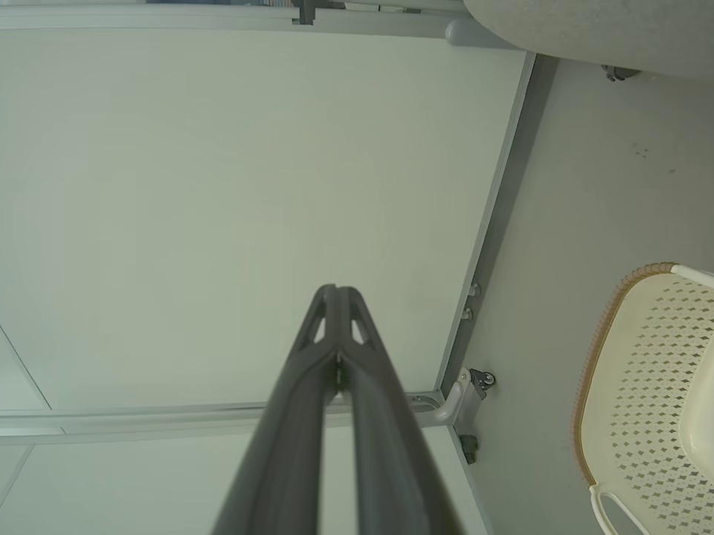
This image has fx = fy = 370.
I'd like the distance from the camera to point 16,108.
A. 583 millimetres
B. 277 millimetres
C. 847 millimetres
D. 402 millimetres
A. 583 millimetres
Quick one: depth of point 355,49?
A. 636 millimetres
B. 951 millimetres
A. 636 millimetres
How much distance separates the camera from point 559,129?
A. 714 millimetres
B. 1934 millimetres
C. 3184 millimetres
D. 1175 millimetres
A. 714 millimetres
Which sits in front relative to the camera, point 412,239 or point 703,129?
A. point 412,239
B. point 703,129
B. point 703,129
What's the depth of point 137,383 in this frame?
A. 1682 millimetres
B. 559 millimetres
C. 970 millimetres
C. 970 millimetres
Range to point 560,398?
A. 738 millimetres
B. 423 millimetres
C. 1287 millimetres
A. 738 millimetres
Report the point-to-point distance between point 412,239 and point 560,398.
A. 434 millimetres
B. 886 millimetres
A. 434 millimetres
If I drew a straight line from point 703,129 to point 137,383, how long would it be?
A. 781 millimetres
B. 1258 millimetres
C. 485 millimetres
B. 1258 millimetres
